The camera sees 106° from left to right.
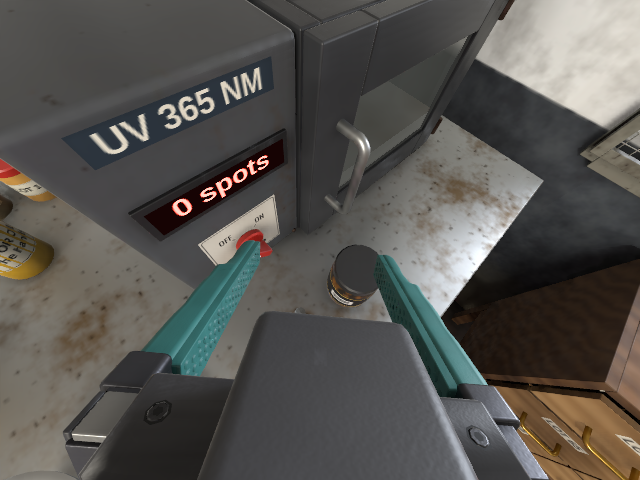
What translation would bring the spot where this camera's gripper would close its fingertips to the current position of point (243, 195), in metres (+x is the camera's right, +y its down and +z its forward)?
(-0.077, -0.059, 0.077)

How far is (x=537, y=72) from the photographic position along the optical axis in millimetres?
534

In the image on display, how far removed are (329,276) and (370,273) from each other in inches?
2.44

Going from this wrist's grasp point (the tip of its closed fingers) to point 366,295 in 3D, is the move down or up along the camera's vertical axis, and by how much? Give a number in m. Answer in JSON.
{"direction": "down", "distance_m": 0.057}

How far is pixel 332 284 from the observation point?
31.9cm

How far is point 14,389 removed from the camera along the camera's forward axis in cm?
28.4

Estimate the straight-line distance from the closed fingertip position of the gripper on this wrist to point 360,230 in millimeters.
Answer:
266

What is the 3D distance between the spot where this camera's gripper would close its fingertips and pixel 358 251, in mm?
149

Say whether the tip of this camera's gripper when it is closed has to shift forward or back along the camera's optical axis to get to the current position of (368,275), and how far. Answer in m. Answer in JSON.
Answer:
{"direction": "forward", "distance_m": 0.127}

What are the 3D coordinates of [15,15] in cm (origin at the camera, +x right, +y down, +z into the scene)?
(-18.2, -13.4, 14.3)

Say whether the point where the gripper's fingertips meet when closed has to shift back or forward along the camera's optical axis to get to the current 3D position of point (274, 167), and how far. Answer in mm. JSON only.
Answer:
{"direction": "forward", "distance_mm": 73}

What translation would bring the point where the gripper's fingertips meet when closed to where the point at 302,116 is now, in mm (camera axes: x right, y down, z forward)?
(-15, -127, 53)

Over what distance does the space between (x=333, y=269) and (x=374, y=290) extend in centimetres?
5.6

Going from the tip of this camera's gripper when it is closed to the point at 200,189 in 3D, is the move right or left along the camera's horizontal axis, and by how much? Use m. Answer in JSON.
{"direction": "left", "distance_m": 0.095}

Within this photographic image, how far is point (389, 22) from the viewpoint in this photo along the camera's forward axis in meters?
0.189

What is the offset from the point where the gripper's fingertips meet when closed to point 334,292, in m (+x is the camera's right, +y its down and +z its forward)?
(0.021, 0.059, 0.159)

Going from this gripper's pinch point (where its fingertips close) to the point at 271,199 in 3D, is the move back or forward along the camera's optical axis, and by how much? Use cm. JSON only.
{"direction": "forward", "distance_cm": 11.8}

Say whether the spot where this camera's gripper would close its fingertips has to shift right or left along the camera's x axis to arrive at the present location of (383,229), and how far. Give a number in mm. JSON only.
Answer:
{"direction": "right", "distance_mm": 115}

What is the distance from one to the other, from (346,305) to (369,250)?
0.299ft

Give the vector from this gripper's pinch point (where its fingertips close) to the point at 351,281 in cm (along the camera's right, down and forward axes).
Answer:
(3.9, 3.7, 12.2)
